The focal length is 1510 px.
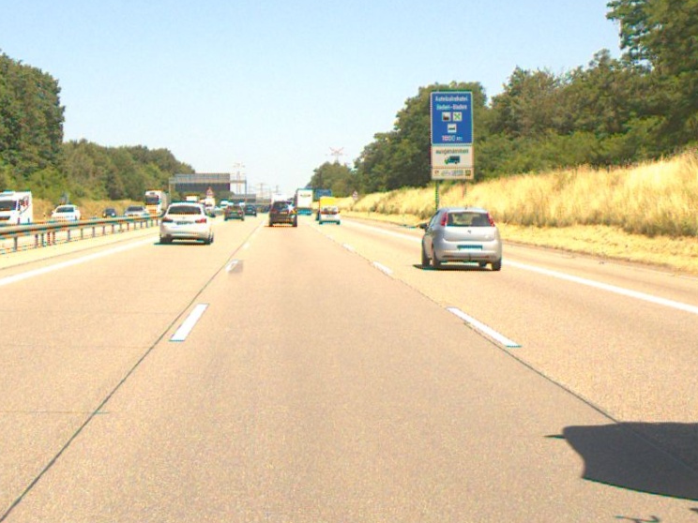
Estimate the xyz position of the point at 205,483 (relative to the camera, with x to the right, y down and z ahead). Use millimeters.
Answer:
(-790, 1157, 8374)

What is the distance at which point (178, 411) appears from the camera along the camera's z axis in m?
11.2

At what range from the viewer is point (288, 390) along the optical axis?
12575mm

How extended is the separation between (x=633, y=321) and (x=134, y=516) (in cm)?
1402

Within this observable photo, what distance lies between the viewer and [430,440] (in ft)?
33.1

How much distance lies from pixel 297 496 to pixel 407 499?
1.90ft

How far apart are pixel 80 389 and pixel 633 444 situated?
4754 millimetres

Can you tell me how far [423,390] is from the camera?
41.8ft

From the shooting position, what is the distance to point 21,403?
456 inches

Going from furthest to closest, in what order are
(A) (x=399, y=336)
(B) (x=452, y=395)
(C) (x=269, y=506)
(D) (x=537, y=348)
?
(A) (x=399, y=336) > (D) (x=537, y=348) > (B) (x=452, y=395) > (C) (x=269, y=506)

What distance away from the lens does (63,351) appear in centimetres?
1558

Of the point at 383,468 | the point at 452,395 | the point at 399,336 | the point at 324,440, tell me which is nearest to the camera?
the point at 383,468

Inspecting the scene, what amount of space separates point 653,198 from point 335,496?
45071 mm

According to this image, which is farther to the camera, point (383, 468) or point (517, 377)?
point (517, 377)

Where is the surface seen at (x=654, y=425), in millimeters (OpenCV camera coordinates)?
(2154, 1104, 10808)

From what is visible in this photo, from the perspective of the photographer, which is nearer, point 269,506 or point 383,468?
point 269,506

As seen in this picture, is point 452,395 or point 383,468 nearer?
point 383,468

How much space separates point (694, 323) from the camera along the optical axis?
20558 mm

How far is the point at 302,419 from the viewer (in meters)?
11.0

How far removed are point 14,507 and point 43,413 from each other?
344 cm

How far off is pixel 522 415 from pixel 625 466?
219 centimetres

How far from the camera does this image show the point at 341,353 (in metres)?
15.7

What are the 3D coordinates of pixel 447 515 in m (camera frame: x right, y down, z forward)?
(0.49, 1.21, 7.65)
